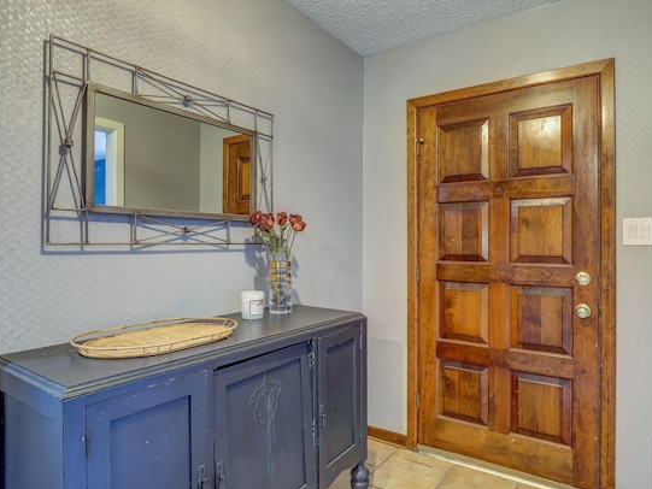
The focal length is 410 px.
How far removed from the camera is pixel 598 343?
190 centimetres

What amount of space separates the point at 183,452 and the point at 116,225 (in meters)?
0.76

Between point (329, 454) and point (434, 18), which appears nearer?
point (329, 454)

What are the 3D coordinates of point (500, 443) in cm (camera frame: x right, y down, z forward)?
(93, 106, 213)

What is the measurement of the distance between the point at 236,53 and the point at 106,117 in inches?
27.7

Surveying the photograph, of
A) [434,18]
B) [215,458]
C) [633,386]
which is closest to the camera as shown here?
[215,458]

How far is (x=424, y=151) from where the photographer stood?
2.39m

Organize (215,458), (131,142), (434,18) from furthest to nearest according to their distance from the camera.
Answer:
(434,18), (131,142), (215,458)

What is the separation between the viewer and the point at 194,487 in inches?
42.4

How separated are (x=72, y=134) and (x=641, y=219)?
2.28 meters

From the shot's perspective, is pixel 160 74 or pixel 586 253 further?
pixel 586 253

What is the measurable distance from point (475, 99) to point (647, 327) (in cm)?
140

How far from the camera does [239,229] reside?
180cm

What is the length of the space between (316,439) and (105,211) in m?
1.07

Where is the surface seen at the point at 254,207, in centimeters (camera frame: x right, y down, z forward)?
(-32, -17, 185)

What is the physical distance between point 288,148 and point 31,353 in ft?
4.49

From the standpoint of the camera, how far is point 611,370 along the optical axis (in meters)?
1.86

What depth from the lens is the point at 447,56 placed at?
233 cm

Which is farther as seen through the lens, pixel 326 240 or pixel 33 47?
pixel 326 240

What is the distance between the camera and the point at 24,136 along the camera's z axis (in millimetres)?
1183

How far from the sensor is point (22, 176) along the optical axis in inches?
46.4

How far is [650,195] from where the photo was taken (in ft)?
5.85

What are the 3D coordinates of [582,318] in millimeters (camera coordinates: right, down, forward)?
(1245, 359, 1933)
